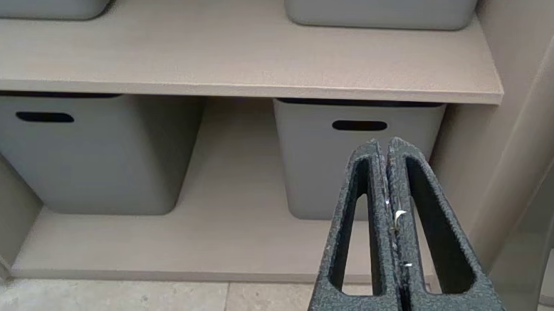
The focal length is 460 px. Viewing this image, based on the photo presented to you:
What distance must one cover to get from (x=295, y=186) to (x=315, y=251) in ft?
0.420

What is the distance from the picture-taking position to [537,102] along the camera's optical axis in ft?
1.334

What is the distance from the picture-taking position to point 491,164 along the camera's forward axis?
0.502m

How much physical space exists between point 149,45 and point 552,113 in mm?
443

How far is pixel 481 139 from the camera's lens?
0.536m

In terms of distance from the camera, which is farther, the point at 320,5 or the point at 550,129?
the point at 320,5

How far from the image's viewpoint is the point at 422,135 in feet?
2.141

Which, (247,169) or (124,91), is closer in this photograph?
(124,91)

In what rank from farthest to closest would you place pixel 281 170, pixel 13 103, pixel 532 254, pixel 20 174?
pixel 281 170 > pixel 20 174 > pixel 13 103 > pixel 532 254

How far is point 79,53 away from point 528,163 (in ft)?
1.684

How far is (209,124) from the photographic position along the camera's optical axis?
1.041m

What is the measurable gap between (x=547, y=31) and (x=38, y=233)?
85.6 cm

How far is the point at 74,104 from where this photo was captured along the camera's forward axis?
67.4 centimetres

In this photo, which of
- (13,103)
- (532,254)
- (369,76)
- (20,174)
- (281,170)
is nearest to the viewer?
(532,254)

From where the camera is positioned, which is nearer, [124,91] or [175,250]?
[124,91]

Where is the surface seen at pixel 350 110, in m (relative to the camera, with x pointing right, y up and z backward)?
(0.102, 0.062, -0.631)

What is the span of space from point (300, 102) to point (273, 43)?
0.110 m

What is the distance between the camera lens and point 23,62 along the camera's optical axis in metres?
0.546

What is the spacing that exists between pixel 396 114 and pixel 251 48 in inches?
8.75

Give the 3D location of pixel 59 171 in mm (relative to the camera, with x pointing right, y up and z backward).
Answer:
(-345, -28, -793)

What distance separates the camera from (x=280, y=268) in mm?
800

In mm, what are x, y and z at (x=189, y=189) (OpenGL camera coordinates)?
(-168, -67, -923)

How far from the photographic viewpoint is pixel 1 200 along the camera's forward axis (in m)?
0.796
